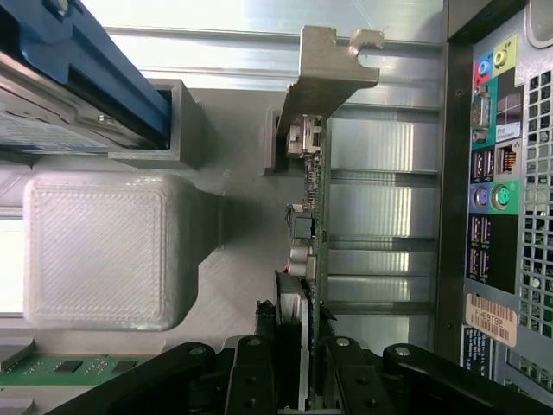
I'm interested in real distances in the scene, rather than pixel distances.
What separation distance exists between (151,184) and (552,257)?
158 millimetres

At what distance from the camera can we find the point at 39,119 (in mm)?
112

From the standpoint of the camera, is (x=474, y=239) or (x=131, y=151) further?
(x=474, y=239)

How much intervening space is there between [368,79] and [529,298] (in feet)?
0.435

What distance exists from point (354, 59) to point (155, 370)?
9.3 centimetres

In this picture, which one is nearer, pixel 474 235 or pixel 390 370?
pixel 390 370

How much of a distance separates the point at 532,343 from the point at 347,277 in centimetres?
9.4

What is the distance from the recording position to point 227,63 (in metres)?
0.203

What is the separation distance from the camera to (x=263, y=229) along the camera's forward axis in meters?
0.200

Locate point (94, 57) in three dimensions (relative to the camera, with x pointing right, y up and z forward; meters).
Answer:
(-0.049, 0.042, 0.091)

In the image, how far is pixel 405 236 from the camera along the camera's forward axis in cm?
20.9

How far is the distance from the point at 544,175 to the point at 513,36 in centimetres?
7.2

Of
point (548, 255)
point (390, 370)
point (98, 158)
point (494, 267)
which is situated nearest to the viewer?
point (390, 370)

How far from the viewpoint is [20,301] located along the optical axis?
17.9 centimetres

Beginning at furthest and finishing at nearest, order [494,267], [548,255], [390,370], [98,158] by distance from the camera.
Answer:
[98,158]
[494,267]
[548,255]
[390,370]

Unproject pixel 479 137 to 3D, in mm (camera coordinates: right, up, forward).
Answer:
(110, 40, 181)

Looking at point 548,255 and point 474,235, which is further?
point 474,235

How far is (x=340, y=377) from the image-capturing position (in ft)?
0.276

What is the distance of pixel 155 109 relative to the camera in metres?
0.144

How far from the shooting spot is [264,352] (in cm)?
9.7

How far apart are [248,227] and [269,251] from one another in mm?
18

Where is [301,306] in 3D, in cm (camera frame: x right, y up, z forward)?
(1.0, -3.5, 12.5)

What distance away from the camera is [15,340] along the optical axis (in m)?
0.191
